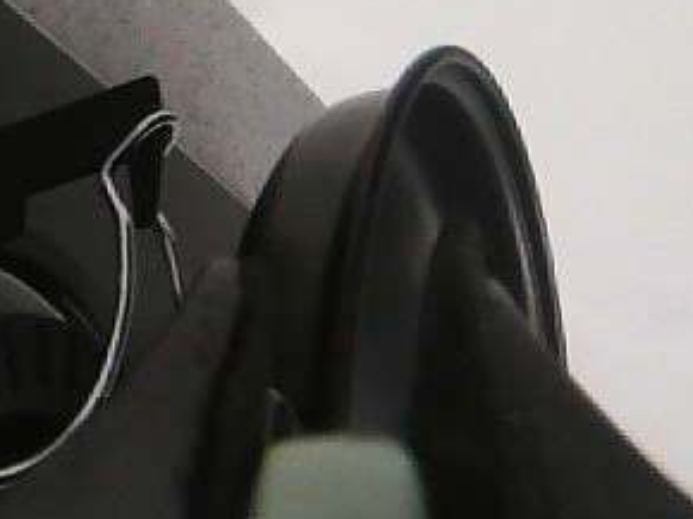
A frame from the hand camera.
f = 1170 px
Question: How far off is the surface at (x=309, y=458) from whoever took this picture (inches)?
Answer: I'd say 4.1 in.

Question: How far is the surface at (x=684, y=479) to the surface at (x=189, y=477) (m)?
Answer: Around 1.018 m, point to point.

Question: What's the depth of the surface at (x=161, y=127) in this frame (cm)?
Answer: 28.3 cm from the camera.

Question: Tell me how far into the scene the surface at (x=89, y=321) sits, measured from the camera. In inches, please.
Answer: It's 12.8 in away.

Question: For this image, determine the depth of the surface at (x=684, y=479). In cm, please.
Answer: It's about 104.0 cm away.

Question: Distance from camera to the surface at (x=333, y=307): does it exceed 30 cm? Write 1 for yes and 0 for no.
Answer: 0

